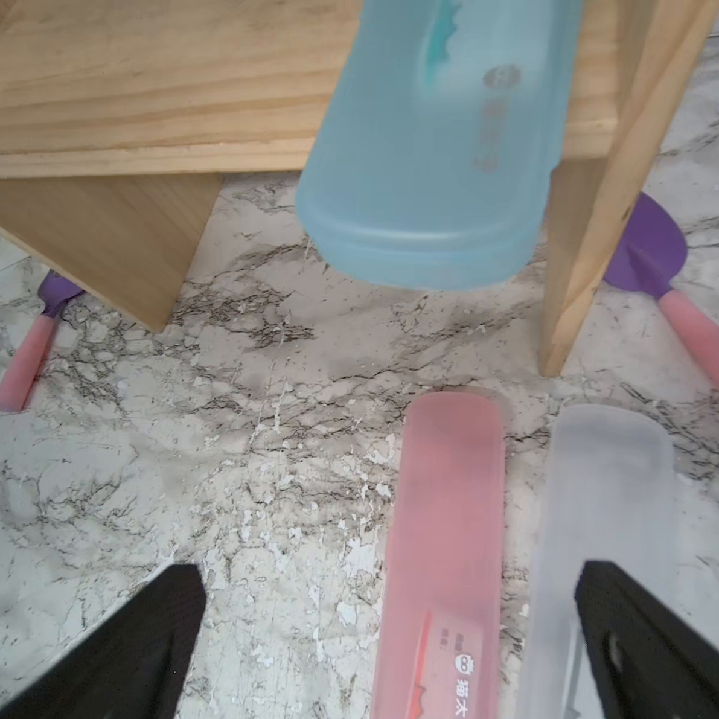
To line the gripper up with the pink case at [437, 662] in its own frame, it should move 3.6 centimeters right and 18.5 centimeters down.
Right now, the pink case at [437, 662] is 20.8 centimeters from the gripper tips.
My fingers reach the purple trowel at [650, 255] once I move 22.0 centimeters right, 1.1 centimeters up and 27.2 centimeters forward.
